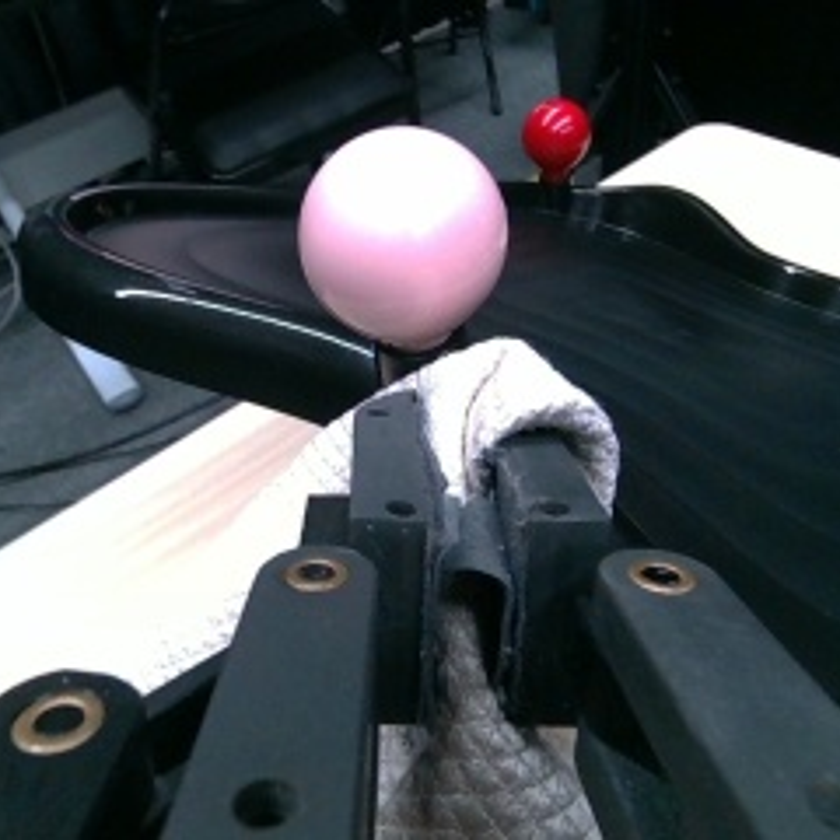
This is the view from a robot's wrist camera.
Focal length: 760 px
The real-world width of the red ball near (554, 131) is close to 0.030 m.
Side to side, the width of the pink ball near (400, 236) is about 0.029 m.
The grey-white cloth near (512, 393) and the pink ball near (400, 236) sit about 0.025 m from each other.
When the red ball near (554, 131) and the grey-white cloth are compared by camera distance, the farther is the red ball.
